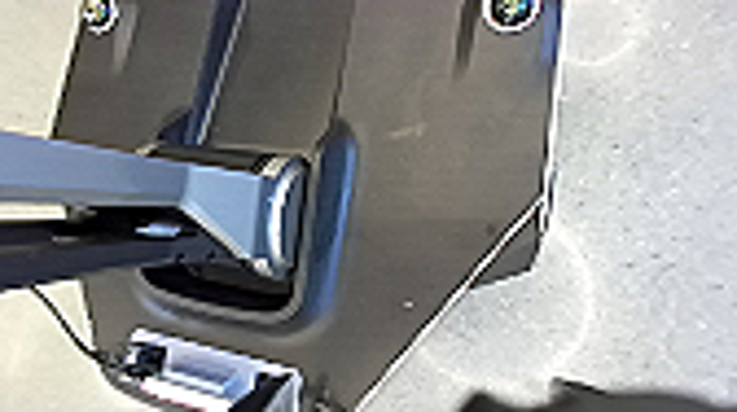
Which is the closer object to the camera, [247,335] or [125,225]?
[125,225]

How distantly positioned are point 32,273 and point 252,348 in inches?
9.83

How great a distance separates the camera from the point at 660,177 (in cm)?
60.9

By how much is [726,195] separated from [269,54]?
2.257 feet

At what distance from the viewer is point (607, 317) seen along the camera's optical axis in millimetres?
626

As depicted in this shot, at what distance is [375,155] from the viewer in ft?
1.36

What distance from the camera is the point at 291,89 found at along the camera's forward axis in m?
0.49

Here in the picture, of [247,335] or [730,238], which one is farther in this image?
[730,238]

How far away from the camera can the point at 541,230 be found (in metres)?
0.38

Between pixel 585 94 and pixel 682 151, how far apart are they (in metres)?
0.17

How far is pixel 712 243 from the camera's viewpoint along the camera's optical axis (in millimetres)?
591

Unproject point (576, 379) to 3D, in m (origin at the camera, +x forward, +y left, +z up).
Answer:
(0.629, -0.333, -0.277)

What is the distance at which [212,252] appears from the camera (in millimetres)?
318

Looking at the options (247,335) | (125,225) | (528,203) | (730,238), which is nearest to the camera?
(125,225)

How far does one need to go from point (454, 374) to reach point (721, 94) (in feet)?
1.97

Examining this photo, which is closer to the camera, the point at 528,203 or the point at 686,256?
the point at 528,203

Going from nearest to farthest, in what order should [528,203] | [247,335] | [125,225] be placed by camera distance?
[125,225], [528,203], [247,335]

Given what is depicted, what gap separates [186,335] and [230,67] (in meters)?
0.34

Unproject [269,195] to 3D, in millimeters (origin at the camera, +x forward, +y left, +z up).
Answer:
(347, 86, 9)

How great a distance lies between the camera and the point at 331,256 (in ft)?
1.30

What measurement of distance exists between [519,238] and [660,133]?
40.6 cm

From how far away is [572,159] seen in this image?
0.64m

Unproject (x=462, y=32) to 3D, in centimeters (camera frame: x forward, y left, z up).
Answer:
(41.6, -10.0, 18.2)
